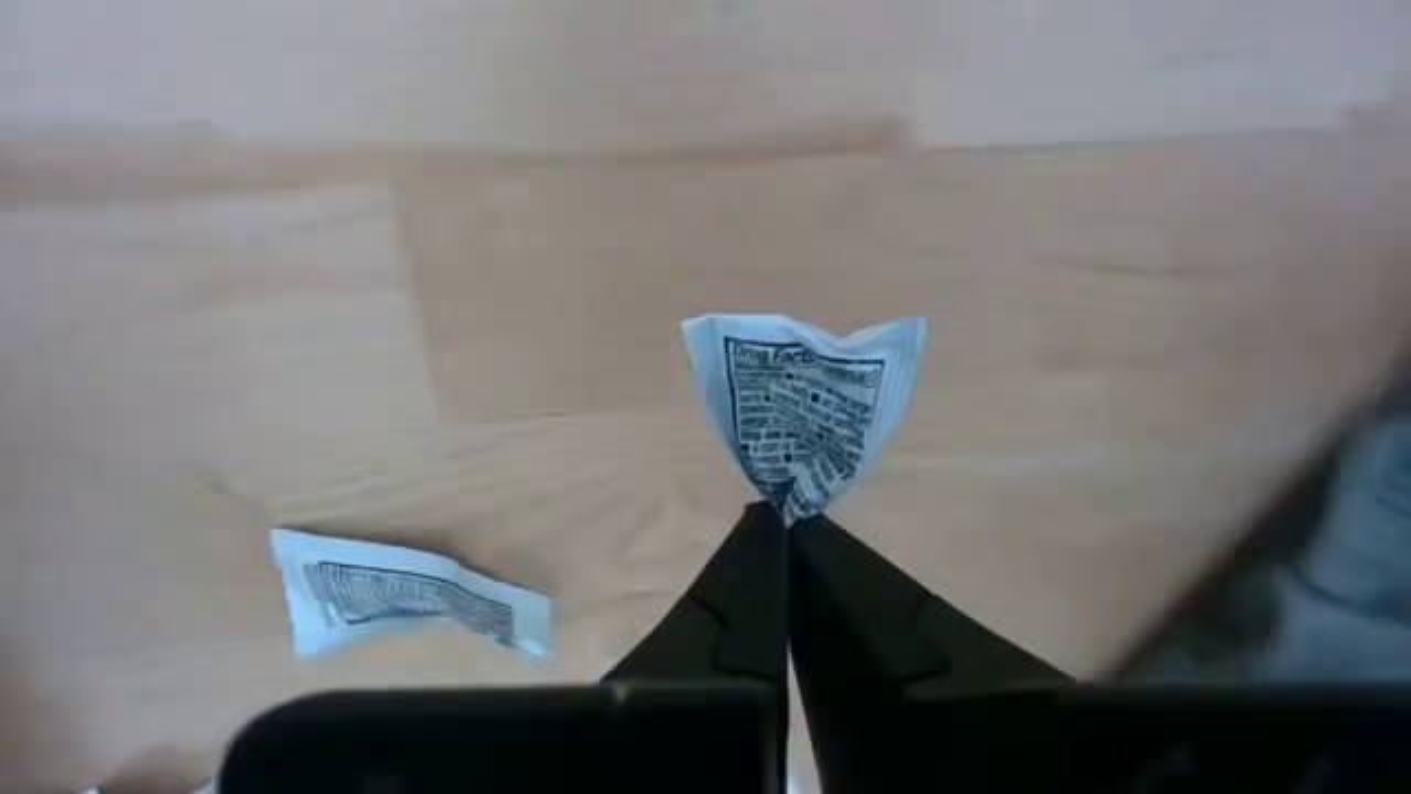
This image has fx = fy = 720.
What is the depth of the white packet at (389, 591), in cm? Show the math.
Real size ≈ 5.2 cm
Edge pixels: (285, 591), (532, 591)
Size in pixels = 532 − 285 = 247 px
Depth = focal length × real size / size in pixels = 720 × 5.2 / 247 = 15.2 cm
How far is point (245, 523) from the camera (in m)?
0.14
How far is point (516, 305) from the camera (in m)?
0.13
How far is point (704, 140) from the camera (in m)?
0.12
